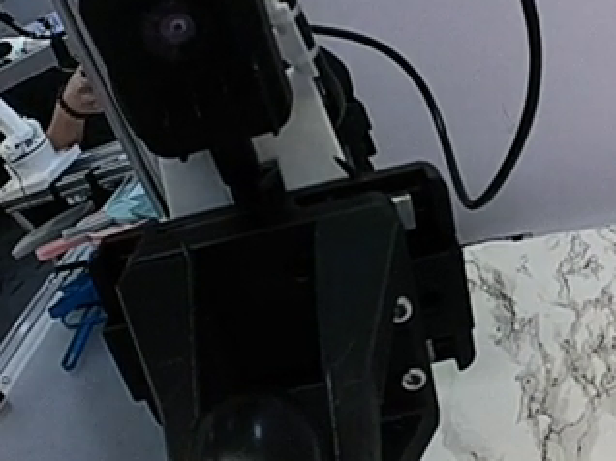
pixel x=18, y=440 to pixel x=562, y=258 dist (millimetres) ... 582
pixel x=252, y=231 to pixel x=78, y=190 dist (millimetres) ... 1156
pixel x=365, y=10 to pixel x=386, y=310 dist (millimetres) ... 519
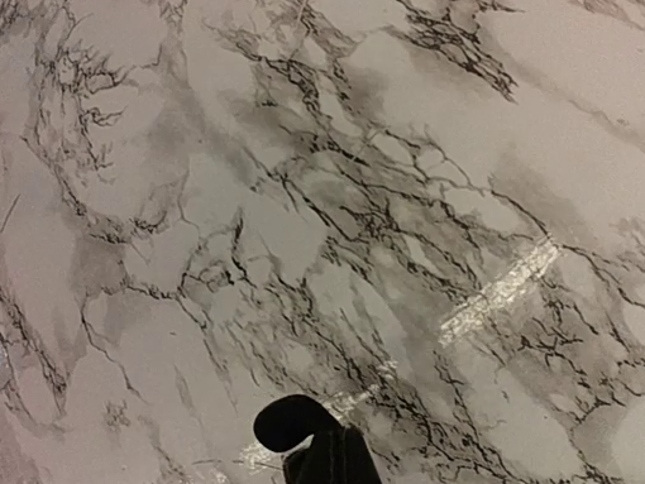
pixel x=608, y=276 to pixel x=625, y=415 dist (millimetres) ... 58
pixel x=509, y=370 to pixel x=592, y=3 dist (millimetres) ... 196
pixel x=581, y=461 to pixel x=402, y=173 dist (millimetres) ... 142
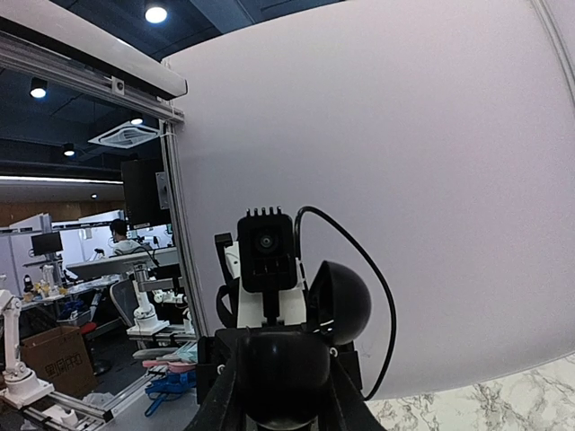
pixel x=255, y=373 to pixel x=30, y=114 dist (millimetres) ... 4769
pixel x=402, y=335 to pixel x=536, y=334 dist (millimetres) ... 357
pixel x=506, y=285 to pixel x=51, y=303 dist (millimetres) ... 3373
